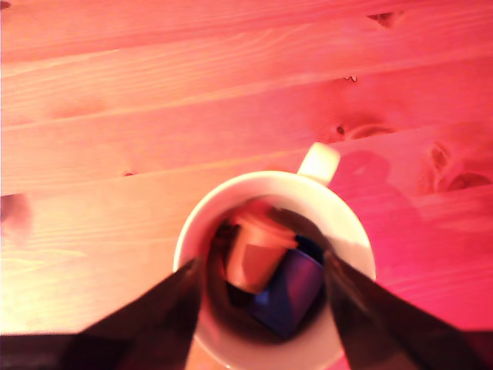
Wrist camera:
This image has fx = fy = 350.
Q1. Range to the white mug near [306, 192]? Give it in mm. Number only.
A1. 158

